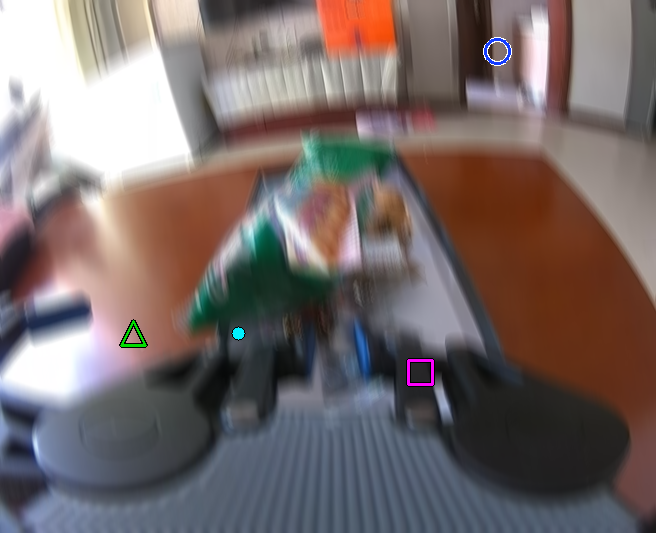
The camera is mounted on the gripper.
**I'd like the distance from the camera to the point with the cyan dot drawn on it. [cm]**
19.2 cm

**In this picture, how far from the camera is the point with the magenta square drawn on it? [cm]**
7.3 cm

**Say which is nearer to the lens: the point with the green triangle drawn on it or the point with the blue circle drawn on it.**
The point with the green triangle drawn on it

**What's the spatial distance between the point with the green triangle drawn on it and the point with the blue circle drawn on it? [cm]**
387.3 cm

